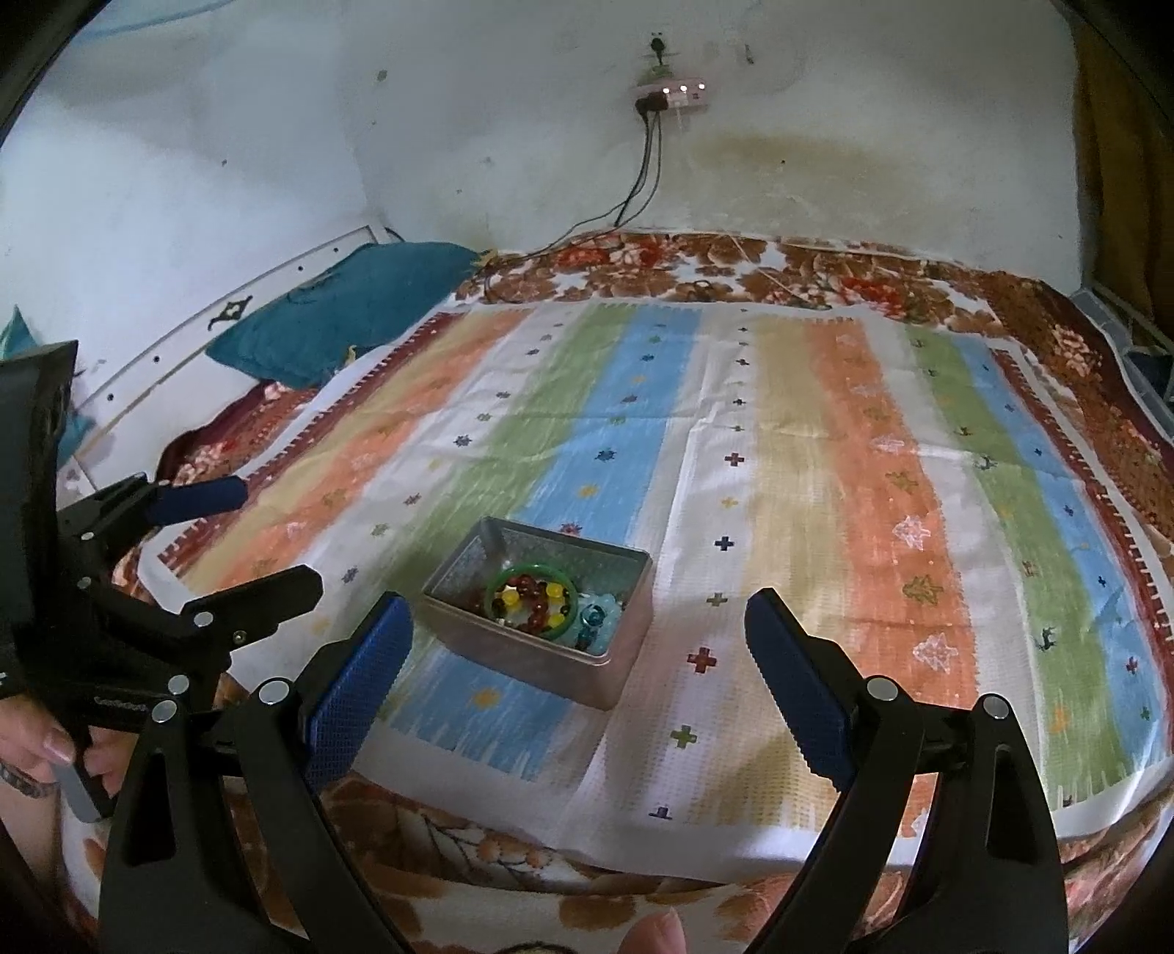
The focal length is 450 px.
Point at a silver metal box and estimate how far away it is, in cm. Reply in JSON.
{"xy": [624, 632], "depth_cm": 27.0}
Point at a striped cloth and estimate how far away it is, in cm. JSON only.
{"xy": [844, 455], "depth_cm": 43.3}
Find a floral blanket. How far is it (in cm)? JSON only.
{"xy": [734, 264], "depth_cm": 89.5}
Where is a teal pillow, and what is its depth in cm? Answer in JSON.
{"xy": [345, 316], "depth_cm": 82.7}
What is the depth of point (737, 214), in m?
0.902
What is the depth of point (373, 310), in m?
0.871
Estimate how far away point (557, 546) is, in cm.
33.6
